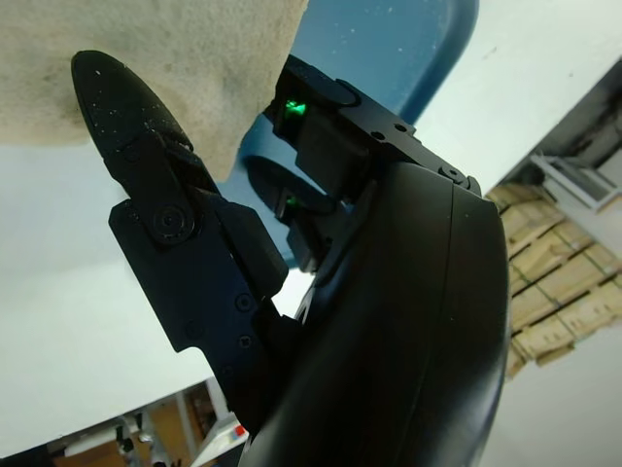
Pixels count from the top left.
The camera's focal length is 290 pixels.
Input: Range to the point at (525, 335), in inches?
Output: 108.5 in
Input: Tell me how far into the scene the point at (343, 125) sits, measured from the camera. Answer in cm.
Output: 10.1 cm
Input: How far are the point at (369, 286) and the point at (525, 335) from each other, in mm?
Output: 3584 mm
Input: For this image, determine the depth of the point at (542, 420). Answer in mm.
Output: 2784 mm
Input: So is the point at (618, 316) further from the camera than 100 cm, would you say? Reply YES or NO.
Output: YES
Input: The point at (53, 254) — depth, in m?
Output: 0.173 m
